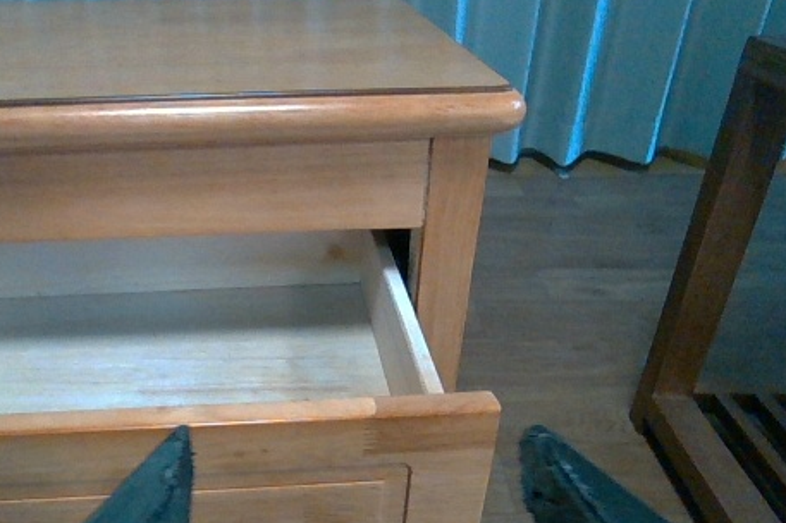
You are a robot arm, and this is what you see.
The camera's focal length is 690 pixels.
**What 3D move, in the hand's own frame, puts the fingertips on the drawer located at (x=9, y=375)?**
Left 21.2cm, down 23.0cm, forward 31.6cm.

